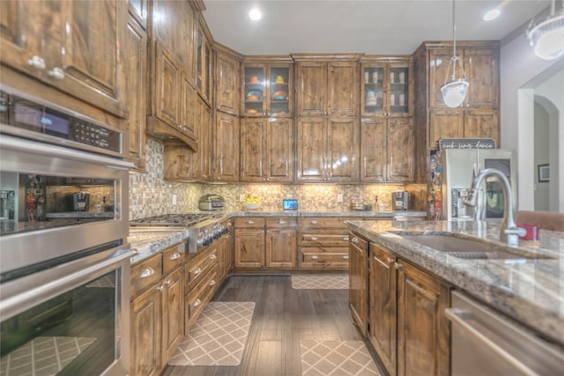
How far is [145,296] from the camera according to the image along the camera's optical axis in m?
1.35

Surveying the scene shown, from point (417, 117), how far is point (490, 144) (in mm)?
1040

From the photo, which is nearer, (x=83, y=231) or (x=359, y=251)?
(x=83, y=231)

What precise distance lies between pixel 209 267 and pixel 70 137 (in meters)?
1.97

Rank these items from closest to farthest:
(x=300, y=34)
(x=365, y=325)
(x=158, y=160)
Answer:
(x=365, y=325), (x=158, y=160), (x=300, y=34)

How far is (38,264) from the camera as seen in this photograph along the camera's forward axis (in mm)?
694

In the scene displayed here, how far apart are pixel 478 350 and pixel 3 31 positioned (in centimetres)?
155

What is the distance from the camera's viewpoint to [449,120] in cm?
366

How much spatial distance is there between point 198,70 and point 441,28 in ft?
10.5

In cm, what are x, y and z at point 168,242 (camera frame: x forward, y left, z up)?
(158, 72, -35)

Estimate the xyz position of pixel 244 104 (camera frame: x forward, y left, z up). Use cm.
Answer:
(407, 61, 136)

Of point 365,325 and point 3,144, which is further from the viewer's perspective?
point 365,325

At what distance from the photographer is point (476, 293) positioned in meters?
0.73

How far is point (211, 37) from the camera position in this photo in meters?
3.49

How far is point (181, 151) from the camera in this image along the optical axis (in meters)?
2.83

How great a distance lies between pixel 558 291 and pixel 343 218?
3.11 meters

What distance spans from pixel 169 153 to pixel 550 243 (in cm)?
305

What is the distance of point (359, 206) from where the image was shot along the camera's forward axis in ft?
13.5

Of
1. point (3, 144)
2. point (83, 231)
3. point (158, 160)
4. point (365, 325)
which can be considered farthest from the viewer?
point (158, 160)

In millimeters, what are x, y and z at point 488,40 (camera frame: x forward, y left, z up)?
(3574, -2948, 2112)

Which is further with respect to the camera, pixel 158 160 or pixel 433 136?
pixel 433 136

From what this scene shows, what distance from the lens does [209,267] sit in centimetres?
252

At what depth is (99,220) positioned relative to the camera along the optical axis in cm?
96
